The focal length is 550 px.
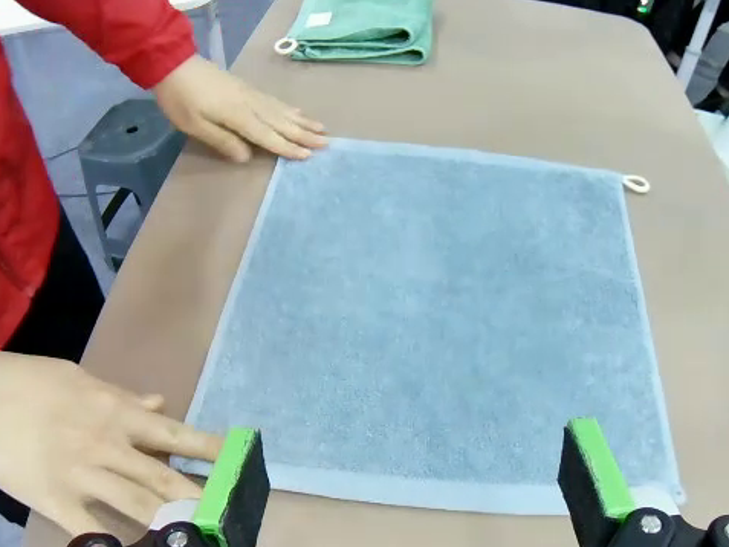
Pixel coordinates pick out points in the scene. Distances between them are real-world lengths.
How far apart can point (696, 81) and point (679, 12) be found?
377mm

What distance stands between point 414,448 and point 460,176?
0.895ft

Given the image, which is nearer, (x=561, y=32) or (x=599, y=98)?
(x=599, y=98)

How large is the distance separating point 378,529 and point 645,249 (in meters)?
0.340

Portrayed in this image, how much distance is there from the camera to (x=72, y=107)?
220.1 centimetres

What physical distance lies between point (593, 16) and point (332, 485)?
0.810 m

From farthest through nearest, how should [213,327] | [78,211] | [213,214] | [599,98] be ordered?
[78,211], [599,98], [213,214], [213,327]

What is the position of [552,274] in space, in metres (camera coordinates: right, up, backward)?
(0.155, 0.000, -0.442)

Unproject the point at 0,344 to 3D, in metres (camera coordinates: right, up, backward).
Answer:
(-0.360, -0.066, -0.462)

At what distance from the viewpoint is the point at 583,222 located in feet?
1.573

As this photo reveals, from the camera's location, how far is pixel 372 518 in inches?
12.56

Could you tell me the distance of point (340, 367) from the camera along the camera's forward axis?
0.388 metres

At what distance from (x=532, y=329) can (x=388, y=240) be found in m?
0.140

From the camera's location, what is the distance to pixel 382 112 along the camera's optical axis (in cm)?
58.5

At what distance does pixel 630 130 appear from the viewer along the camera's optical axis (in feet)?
1.897

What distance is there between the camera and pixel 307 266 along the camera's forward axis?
44.6 centimetres

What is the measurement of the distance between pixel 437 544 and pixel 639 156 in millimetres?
460

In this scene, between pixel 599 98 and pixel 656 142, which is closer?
pixel 656 142

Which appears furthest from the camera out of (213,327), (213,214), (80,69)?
(80,69)

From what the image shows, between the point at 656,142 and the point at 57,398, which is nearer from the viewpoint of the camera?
the point at 57,398

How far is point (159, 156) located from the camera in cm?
128.6

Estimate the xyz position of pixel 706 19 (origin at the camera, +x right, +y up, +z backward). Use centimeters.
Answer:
(119.7, 92.6, -156.4)

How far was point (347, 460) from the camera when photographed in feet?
1.128
